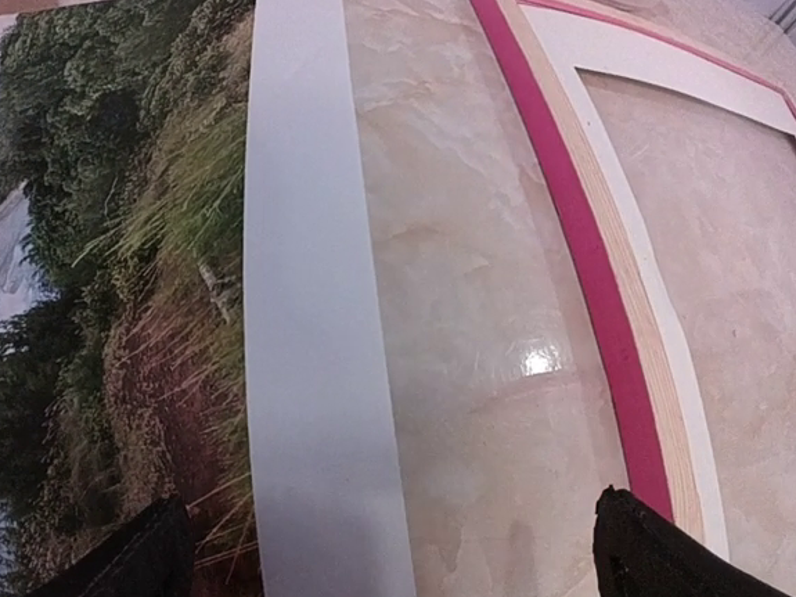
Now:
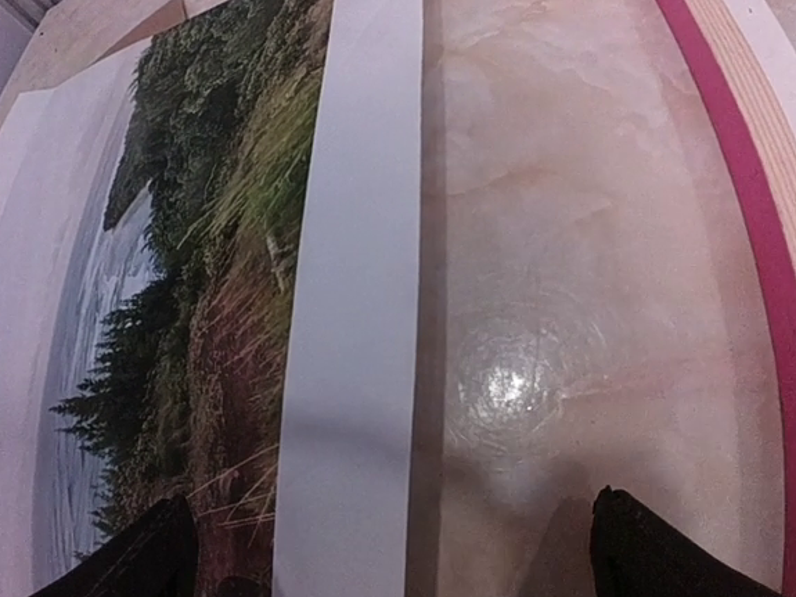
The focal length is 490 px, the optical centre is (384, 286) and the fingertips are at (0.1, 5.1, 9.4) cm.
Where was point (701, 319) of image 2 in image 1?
[556, 349]
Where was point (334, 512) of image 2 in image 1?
[328, 526]
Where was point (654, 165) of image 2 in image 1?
[516, 235]
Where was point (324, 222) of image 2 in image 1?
[265, 257]
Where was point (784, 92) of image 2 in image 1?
[615, 190]
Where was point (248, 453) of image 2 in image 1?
[210, 487]
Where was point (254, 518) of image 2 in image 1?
[229, 552]
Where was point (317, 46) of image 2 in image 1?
[237, 79]
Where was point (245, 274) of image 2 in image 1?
[176, 302]
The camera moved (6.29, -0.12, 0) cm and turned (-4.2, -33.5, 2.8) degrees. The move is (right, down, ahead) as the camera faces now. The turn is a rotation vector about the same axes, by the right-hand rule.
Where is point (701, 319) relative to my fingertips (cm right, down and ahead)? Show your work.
Match in image 1: (556, 349)
Lens distortion: too large to triangulate
Depth ≈ 10.5 cm
Right of the camera ≈ 7.9 cm
Down from the camera ≈ 0.8 cm
From the fingertips = (right, down, depth) − fingertips = (7.9, 0.8, 10.5) − (0.1, 5.1, 9.4) = (7.8, -4.3, 1.1) cm
Between the fingers? no
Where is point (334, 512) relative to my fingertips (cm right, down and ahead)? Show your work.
Match in image 1: (328, 526)
Lens distortion: large, but it has little effect on this depth
Corrected for the turn = (328, 526) rotated by (4.2, 33.5, -2.8) degrees = (643, 503)
Shift in x = 643 − 334 = 309 px
Pixels from centre = 643 − 384 = 259 px
Depth = (focal length × move right − pixels from centre × move ahead) ÷ shift = (490 × 6.29 − 259 × 0) ÷ 309 = (3082.1 − 0) ÷ 309 = 3082.1 ÷ 309 = 10.0 cm
Right of the camera ≈ -1.1 cm
Down from the camera ≈ 5.0 cm
From the fingertips = (right, down, depth) − fingertips = (-1.1, 5.0, 10.0) − (0.1, 5.1, 9.4) = (-1.2, -0.1, 0.6) cm
Between the fingers? maybe
